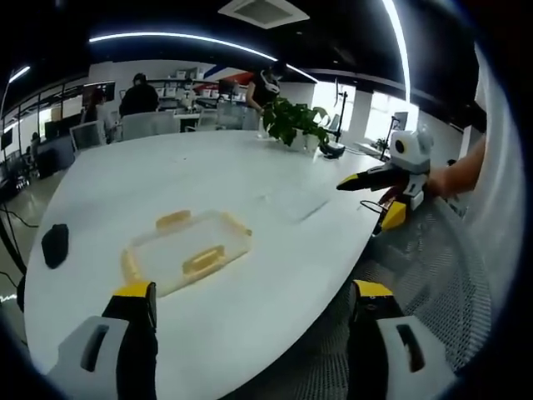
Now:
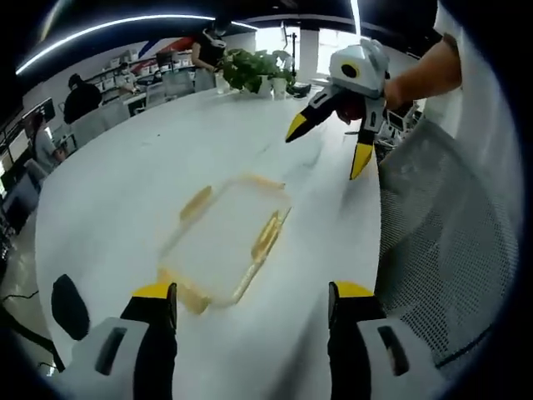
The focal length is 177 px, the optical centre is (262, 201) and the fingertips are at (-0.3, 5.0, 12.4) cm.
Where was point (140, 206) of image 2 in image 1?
[141, 206]
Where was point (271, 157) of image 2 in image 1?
[261, 206]
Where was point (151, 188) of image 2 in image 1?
[156, 197]
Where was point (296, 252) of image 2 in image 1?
[229, 285]
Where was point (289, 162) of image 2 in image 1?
[276, 214]
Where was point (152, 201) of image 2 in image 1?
[151, 206]
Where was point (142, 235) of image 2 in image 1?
[130, 226]
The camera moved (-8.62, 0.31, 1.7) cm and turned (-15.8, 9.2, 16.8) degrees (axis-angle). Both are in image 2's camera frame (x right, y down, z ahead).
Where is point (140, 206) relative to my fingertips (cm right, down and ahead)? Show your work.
Same point in image 1: (141, 206)
Lens distortion: too large to triangulate
Estimated depth ≈ 23.7 cm
Right of the camera ≈ -19.9 cm
Down from the camera ≈ 0.7 cm
From the fingertips = (right, down, depth) - fingertips = (-19.9, 0.7, 23.7) - (-0.3, 5.0, 12.4) = (-19.6, -4.3, 11.3) cm
Between the fingers? no
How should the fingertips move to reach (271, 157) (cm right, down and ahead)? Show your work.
Same point in image 1: (261, 206)
Lens distortion: small
Without the rotation = (261, 206) rotated by (15.8, -9.2, -16.8) degrees = (226, 161)
Parallax in x = 226 - 271 = -45 px
Pixels from centre = 226 - 262 = -36 px
Depth = (focal length × move right - pixels from centre × move ahead) / parallax = (177 × (-8.62) - (-36) × 1.7) / (-45) = (-1525.74 - (-61.2)) / (-45) = -1464.54 / (-45) = 32.5 cm
Right of the camera ≈ 1.7 cm
Down from the camera ≈ -8.2 cm
From the fingertips = (right, down, depth) - fingertips = (1.7, -8.2, 32.5) - (-0.3, 5.0, 12.4) = (2.0, -13.2, 20.1) cm
Between the fingers? no
